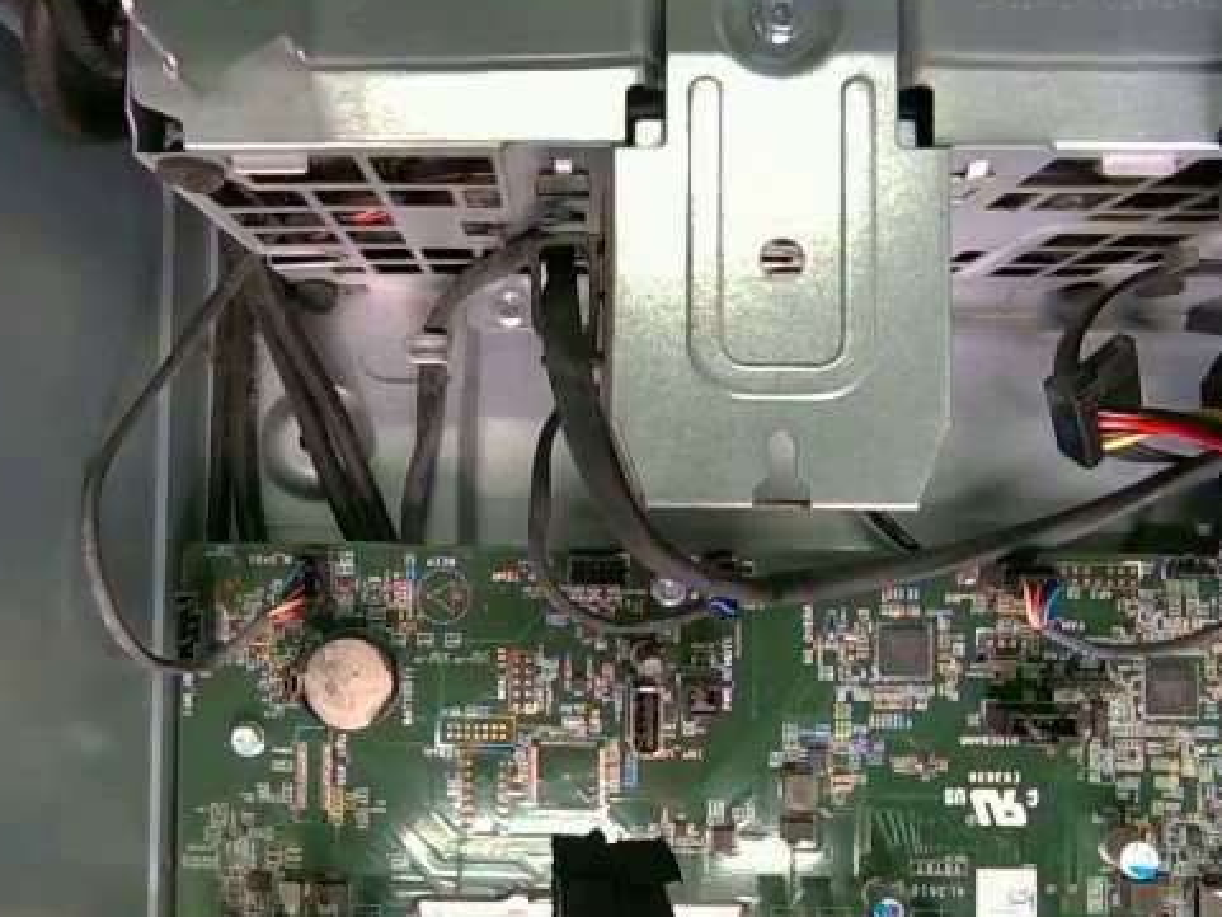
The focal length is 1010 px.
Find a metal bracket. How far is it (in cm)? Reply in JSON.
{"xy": [778, 229], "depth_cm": 14.3}
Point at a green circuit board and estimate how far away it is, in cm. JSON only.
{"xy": [893, 773], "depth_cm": 22.0}
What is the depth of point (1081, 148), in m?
0.146
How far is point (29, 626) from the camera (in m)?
0.171
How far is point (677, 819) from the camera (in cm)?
22.2
